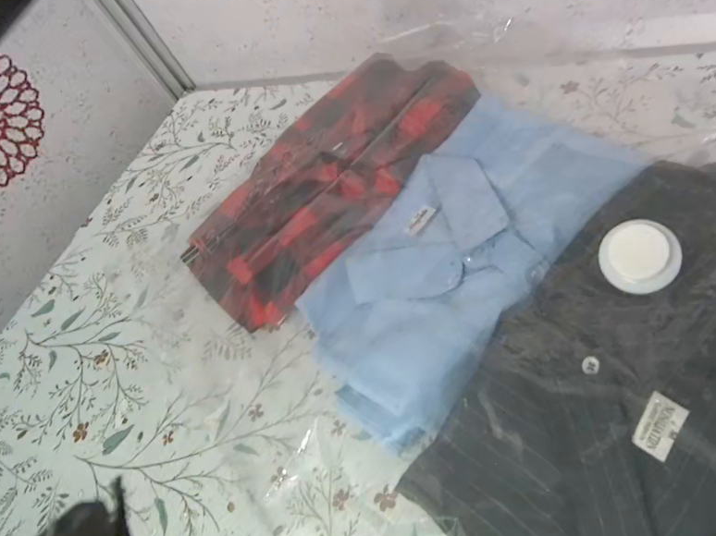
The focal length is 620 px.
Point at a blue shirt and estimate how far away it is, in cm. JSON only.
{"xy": [403, 306], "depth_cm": 50.4}
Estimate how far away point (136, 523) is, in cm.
49.7
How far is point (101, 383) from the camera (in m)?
0.617
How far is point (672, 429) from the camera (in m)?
0.380
